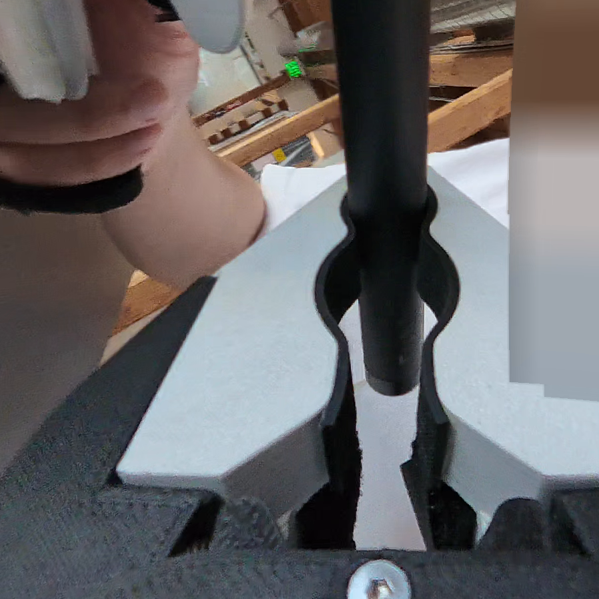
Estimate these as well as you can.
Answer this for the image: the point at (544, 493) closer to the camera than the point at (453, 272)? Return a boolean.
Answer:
True
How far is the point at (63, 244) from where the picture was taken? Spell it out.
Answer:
Forty centimetres
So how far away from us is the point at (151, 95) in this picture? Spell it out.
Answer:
Sixteen centimetres
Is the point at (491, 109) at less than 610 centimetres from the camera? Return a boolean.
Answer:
True
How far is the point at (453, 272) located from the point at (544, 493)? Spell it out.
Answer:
Four centimetres
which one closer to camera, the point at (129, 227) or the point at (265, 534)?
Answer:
The point at (265, 534)
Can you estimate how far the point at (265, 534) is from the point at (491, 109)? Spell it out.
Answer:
Two hundred ninety-eight centimetres
